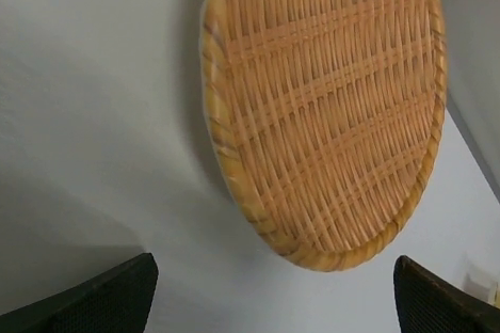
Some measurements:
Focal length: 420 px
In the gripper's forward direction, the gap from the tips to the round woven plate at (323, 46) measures 0.098 m.
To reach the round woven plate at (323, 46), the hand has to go right.
